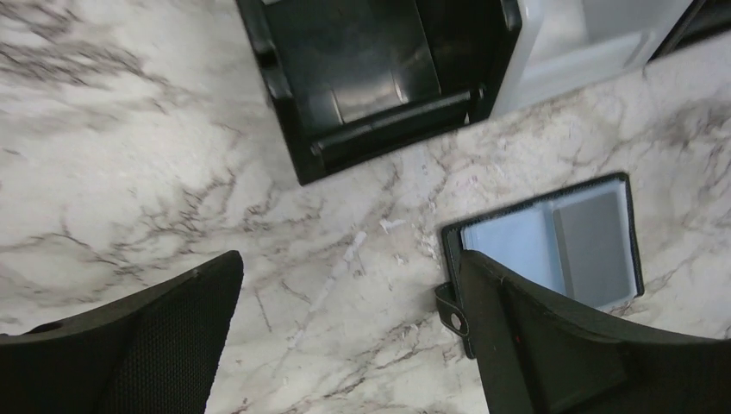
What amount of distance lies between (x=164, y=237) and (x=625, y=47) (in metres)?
0.301

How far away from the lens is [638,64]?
245 millimetres

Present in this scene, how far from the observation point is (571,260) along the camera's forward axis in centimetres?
27.6

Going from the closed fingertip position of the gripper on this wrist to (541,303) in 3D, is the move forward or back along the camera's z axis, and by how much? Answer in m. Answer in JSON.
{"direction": "back", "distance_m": 0.059}

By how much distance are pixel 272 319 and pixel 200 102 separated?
140 mm

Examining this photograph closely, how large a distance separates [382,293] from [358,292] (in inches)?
0.67

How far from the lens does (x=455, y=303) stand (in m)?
0.253

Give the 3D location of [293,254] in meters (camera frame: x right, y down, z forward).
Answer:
(-0.048, 0.027, 0.239)

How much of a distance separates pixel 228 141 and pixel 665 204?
34.1 centimetres

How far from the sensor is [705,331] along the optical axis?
33.4 centimetres

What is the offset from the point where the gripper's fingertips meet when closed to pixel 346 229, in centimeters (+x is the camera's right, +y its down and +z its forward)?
(-0.7, -0.7, 9.6)

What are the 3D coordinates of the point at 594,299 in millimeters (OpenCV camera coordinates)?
(173, 68, 286)

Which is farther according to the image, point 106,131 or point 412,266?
point 412,266

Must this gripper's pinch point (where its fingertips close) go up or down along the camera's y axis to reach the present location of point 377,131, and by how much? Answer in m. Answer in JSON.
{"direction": "up", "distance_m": 0.061}

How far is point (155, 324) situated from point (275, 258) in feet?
0.490

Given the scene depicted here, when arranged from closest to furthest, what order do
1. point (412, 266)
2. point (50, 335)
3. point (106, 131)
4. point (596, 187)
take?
point (50, 335)
point (106, 131)
point (412, 266)
point (596, 187)

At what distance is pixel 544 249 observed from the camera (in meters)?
0.270

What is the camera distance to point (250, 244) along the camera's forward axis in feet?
0.759

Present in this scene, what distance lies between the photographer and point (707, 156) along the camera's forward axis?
310 mm

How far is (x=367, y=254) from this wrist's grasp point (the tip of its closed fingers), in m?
0.102

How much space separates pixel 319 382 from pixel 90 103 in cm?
21.8

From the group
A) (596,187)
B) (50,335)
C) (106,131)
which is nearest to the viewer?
(50,335)

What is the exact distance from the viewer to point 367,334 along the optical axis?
10.13 inches

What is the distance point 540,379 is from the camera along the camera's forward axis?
0.083 meters

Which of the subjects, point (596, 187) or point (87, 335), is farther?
point (596, 187)

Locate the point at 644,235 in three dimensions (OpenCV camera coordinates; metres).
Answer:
(0.226, 0.019, 0.304)

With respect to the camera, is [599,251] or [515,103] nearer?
[515,103]
